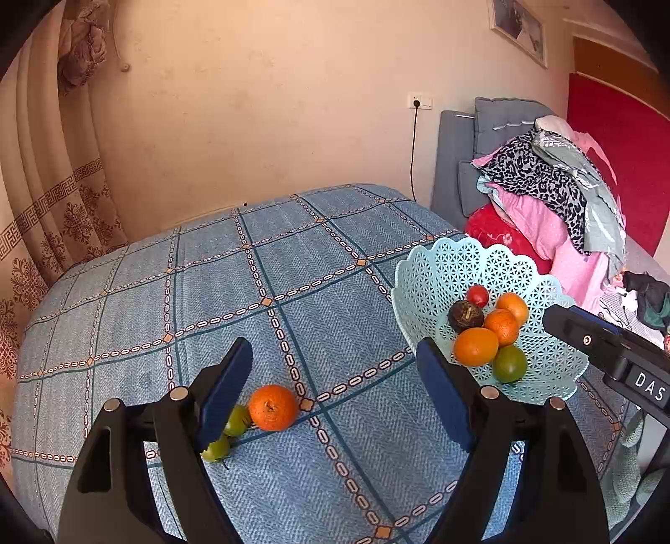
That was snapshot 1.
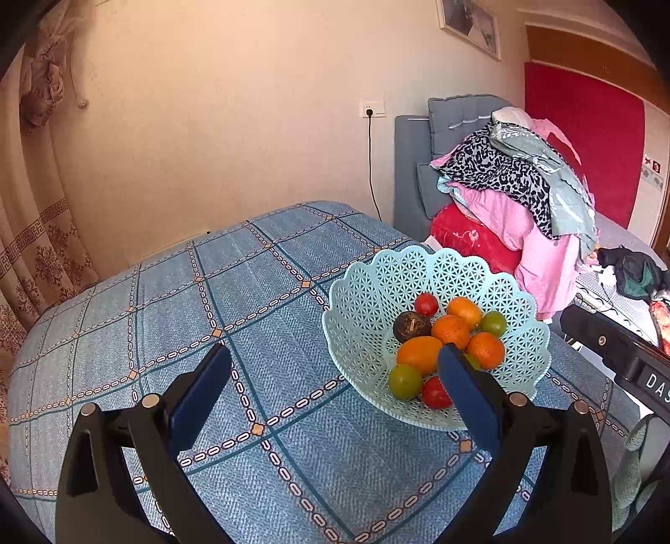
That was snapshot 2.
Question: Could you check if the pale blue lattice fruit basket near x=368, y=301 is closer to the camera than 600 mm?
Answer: yes

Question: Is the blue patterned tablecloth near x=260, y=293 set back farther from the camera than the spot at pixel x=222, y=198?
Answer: no

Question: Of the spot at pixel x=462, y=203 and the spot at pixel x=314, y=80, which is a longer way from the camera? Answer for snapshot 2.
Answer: the spot at pixel x=462, y=203

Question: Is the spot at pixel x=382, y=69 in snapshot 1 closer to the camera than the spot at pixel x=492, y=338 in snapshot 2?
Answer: no

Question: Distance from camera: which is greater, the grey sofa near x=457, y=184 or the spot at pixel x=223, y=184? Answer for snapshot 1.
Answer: the grey sofa near x=457, y=184

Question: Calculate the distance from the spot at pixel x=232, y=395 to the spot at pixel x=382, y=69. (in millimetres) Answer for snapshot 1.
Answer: approximately 1380 mm

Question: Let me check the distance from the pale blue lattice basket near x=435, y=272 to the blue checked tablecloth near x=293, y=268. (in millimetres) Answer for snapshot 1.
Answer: approximately 177 mm

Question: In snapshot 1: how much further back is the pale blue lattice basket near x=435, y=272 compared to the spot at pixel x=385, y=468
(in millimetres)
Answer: approximately 122 mm

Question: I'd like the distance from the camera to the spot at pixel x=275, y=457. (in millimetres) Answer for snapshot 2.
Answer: approximately 171 mm

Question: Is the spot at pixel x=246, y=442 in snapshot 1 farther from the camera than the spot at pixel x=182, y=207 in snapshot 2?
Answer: no

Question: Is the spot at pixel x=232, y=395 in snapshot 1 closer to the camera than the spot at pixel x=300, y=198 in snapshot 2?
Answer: yes

